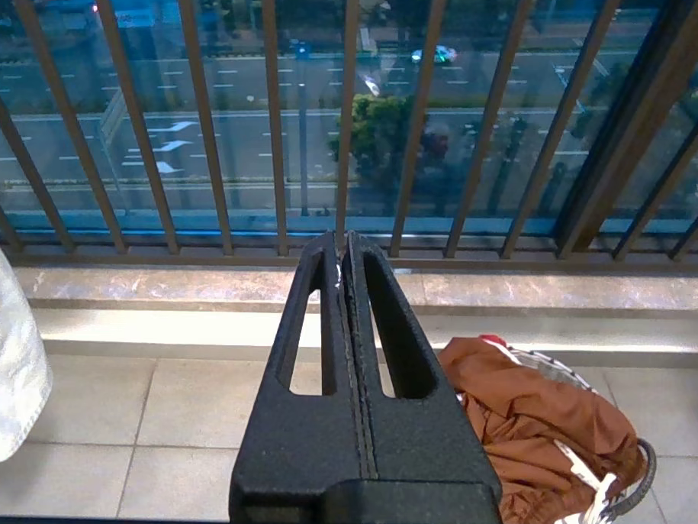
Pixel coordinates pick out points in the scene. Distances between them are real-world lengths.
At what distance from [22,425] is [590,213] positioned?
1209mm

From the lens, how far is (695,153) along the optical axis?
101.2 centimetres

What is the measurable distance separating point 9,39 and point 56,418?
938mm

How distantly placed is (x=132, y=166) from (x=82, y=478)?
782 millimetres

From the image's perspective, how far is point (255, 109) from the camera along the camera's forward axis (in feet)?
3.045

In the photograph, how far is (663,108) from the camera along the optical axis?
962mm

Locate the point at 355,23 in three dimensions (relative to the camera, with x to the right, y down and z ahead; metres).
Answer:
(0.006, -0.387, 0.812)

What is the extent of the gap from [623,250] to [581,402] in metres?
0.492

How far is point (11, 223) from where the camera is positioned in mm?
1128

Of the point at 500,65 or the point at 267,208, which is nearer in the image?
the point at 500,65

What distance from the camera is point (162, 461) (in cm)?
119.3

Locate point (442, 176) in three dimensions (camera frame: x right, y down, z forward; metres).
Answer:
(0.192, -0.181, 1.082)

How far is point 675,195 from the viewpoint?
114.8 cm

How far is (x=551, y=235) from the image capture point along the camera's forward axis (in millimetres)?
1243

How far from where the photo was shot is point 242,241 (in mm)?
1198

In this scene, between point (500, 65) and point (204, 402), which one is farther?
point (204, 402)

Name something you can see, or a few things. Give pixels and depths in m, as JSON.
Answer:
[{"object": "garment", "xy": [531, 424], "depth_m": 0.825}]
